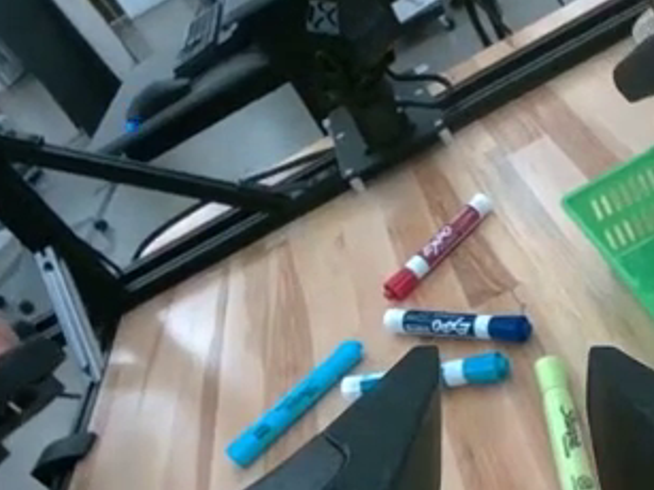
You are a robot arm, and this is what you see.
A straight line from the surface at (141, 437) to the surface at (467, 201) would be 0.342 m long.
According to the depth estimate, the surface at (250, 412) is 0.549 m from the camera.
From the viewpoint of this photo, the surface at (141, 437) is 0.602 m away.
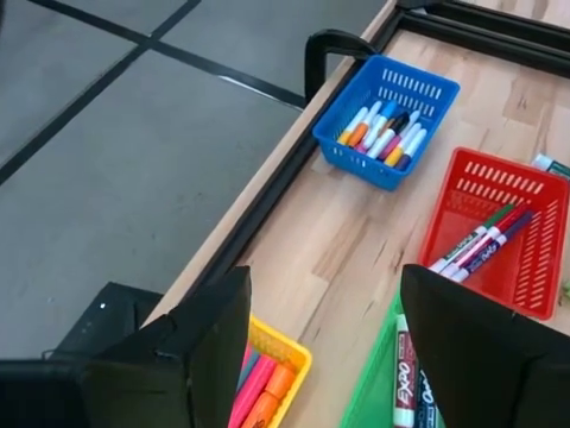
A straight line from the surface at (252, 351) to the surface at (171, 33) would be 2.130 m long.
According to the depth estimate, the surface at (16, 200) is 1.603 m from the camera.
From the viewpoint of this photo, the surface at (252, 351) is 0.345 m away.
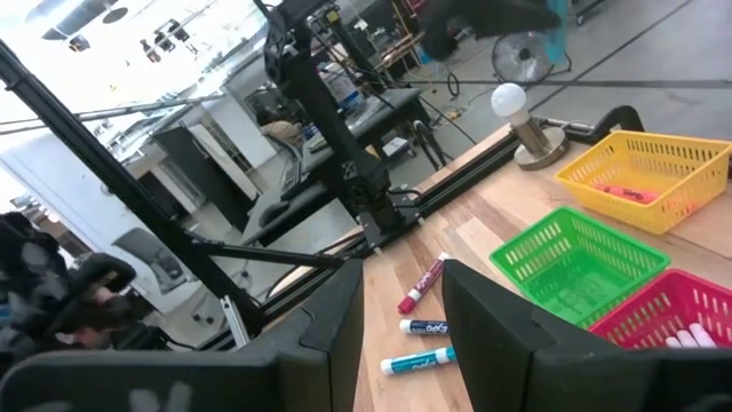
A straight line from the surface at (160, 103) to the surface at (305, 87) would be 3.915 m long.
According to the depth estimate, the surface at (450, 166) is 0.872 m from the camera.
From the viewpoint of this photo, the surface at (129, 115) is 3.762 m away.
